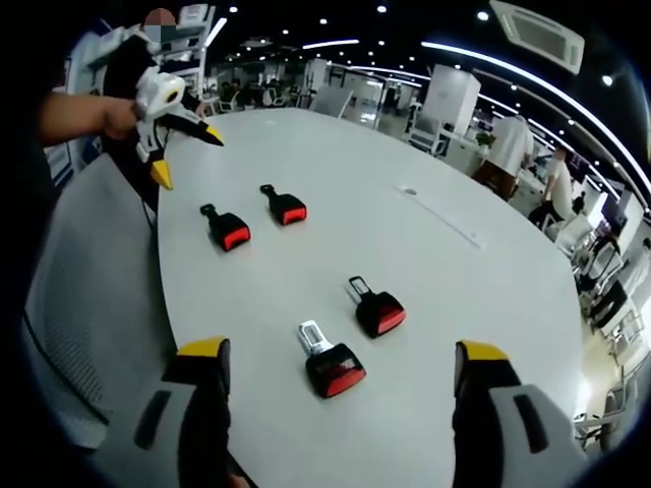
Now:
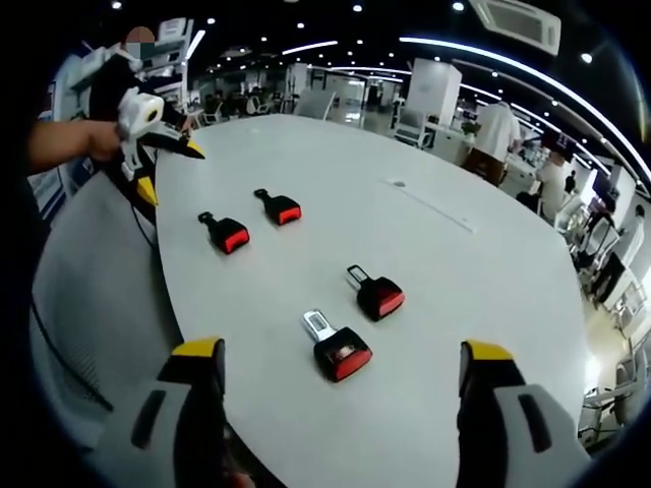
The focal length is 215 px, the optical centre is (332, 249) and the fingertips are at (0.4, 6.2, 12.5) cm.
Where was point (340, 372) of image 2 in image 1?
[331, 389]
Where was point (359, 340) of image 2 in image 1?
[354, 358]
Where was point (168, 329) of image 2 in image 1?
[160, 326]
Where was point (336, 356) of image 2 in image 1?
[328, 372]
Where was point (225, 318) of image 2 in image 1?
[219, 320]
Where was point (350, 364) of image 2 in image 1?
[342, 381]
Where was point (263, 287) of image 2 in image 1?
[260, 290]
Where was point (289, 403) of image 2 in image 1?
[277, 415]
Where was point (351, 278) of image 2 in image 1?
[352, 289]
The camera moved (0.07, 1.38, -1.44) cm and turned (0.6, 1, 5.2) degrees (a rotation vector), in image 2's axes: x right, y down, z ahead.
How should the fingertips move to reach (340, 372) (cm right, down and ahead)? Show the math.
Match in image 1: (331, 389)
Lens distortion: too large to triangulate
Estimated depth ≈ 18.2 cm
Right of the camera ≈ 0.7 cm
Down from the camera ≈ 11.8 cm
From the fingertips = (right, down, depth) - fingertips = (0.7, 11.8, 18.2) - (0.4, 6.2, 12.5) = (0.3, 5.6, 5.7) cm
Is that point where the fingertips would close? no
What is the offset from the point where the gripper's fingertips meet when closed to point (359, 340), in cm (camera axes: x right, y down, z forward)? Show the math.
Match in image 1: (354, 358)
Lens distortion: too large to triangulate
Estimated depth ≈ 20.6 cm
Right of the camera ≈ 2.8 cm
Down from the camera ≈ 9.4 cm
From the fingertips = (right, down, depth) - fingertips = (2.8, 9.4, 20.6) - (0.4, 6.2, 12.5) = (2.4, 3.2, 8.1) cm
Is that point where the fingertips would close? no
